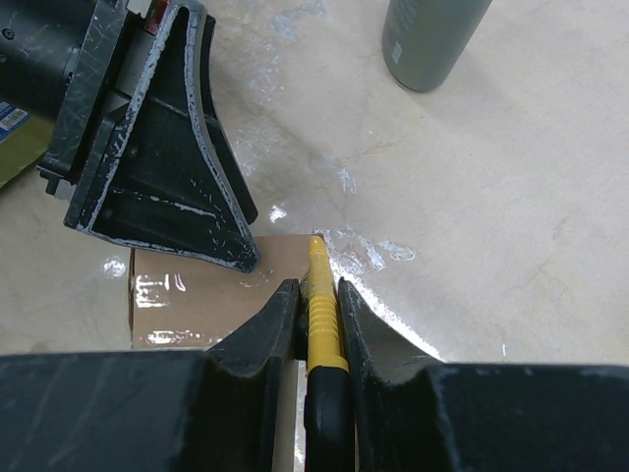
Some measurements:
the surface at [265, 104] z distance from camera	346 mm.
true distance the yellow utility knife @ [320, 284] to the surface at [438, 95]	284 mm.
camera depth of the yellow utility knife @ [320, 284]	133 mm.
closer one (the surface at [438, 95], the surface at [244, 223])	The surface at [244, 223].
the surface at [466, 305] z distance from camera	322 mm.
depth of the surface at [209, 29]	200 mm.
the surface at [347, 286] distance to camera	134 mm.
